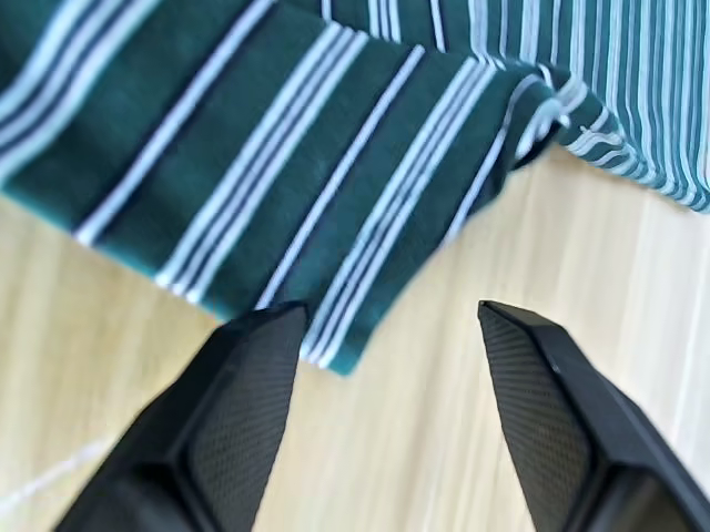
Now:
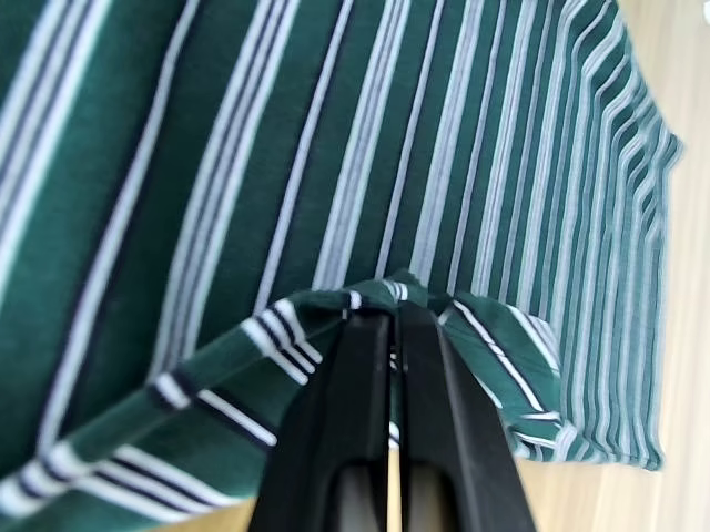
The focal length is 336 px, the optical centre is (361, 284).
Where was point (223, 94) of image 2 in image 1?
out of view
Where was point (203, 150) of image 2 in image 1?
out of view
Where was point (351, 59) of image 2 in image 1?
out of view
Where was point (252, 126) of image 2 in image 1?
out of view
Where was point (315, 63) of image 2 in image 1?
out of view
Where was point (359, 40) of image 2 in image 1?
out of view
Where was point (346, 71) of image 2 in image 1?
out of view
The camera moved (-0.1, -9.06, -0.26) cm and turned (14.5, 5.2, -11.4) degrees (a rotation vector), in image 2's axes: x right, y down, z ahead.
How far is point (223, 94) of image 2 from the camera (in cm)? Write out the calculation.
Same point in image 1: out of view, so can't triangulate
Depth by eye ≈ 10.6 cm
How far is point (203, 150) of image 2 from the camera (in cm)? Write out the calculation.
Same point in image 1: out of view, so can't triangulate
Depth by eye ≈ 10.3 cm
